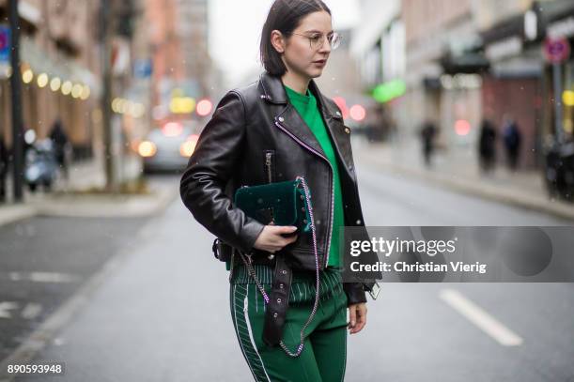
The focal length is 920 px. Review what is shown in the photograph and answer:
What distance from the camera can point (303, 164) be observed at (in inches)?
104

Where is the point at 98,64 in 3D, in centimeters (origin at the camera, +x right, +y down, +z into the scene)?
(-1010, -678, 4906)

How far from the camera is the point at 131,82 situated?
193 feet

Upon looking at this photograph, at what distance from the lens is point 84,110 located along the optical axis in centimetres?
4366

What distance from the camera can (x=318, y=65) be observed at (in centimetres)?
273

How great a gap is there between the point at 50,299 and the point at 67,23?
3120 centimetres

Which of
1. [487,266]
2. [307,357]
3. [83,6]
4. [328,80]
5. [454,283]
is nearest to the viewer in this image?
[307,357]

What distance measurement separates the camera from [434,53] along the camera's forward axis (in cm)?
3612

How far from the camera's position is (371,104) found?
2638 inches

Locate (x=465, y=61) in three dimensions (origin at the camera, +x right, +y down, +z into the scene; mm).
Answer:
(5018, -3645, 25792)

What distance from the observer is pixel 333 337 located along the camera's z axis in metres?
2.78

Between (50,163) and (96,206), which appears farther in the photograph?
(50,163)

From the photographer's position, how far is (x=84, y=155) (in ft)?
128

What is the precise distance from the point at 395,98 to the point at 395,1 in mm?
22785

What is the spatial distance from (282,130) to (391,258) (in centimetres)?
78

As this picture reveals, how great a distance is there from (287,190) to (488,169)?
24583 mm

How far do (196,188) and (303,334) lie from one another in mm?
522

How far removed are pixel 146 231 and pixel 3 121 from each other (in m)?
13.4

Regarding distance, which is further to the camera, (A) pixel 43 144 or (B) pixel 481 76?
(B) pixel 481 76

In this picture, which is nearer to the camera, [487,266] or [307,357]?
[307,357]

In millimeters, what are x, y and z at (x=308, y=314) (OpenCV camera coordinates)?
(63, 362, 2676)

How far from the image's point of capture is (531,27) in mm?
22042

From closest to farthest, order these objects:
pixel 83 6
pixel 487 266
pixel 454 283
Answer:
1. pixel 487 266
2. pixel 454 283
3. pixel 83 6
